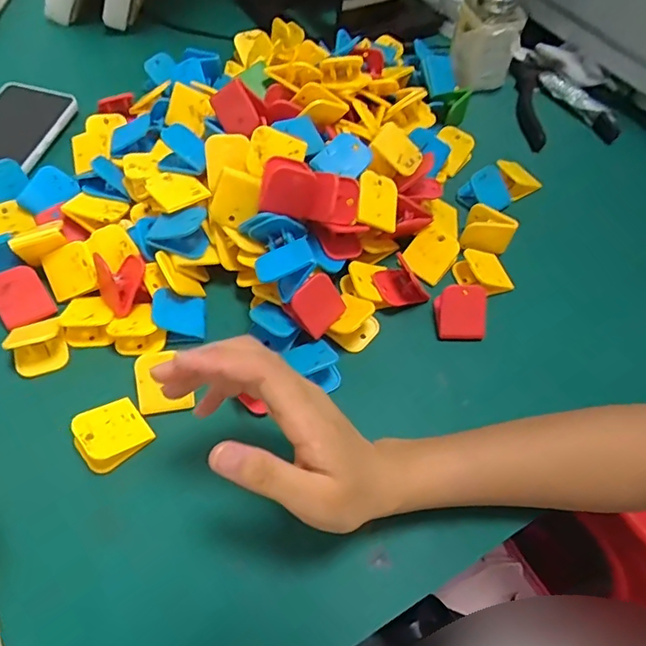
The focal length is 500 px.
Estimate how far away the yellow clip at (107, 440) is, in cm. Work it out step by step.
Edges: (79, 453), (138, 410)
True size parallel to the image plane ≈ 4.9 cm
Size in the image = √((138 - 79)² + (453 - 410)²) = 73 px
Distance = focal length · true size / size in the image = 500 · 4.9 / 73 = 33.6 cm
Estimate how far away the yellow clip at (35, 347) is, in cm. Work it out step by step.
Edges: (2, 348), (62, 330)
True size parallel to the image plane ≈ 4.4 cm
Size in the image = √((62 - 2)² + (348 - 330)²) = 63 px
Distance = focal length · true size / size in the image = 500 · 4.4 / 63 = 34.9 cm
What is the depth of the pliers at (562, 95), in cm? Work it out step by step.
Edges: (516, 117), (614, 117)
True size parallel to the image plane ≈ 10.7 cm
Size in the image = 614 - 516 = 98 px
Distance = focal length · true size / size in the image = 500 · 10.7 / 98 = 54.6 cm
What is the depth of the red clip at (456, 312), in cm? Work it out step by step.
Edges: (458, 284), (458, 340)
True size parallel to the image plane ≈ 4.4 cm
Size in the image = 340 - 284 = 56 px
Distance = focal length · true size / size in the image = 500 · 4.4 / 56 = 39.3 cm
